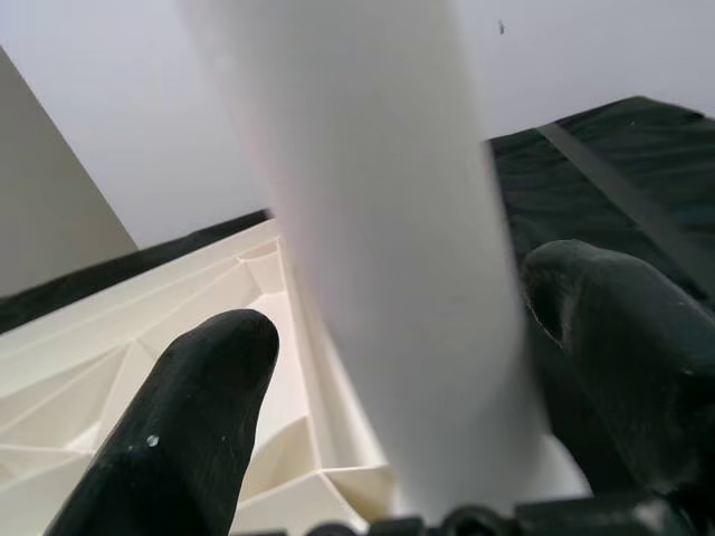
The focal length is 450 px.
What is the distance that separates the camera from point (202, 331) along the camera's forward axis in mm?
86

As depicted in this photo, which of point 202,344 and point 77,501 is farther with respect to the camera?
point 202,344

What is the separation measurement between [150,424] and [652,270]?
8.3 centimetres

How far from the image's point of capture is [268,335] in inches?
3.85

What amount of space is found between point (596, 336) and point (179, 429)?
6.7 cm

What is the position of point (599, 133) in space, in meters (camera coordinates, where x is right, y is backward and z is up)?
(0.257, -0.479, 0.137)

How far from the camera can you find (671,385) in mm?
60

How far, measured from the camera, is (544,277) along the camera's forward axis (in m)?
0.093

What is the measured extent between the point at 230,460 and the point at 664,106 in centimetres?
57.2

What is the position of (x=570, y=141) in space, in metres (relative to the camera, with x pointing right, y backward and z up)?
(0.228, -0.483, 0.130)

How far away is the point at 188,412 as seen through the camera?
0.219ft

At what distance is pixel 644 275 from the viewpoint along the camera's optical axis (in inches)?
2.89

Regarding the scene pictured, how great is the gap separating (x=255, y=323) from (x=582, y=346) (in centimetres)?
6.3

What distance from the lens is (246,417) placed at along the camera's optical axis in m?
0.081

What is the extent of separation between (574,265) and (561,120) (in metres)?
0.485

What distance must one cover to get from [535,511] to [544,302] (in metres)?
0.048

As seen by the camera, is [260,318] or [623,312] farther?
[260,318]

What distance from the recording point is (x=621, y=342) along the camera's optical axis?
69mm

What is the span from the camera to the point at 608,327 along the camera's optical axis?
0.071m

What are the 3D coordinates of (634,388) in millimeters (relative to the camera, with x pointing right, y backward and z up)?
(41, -67, -19)

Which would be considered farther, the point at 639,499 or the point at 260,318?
the point at 260,318
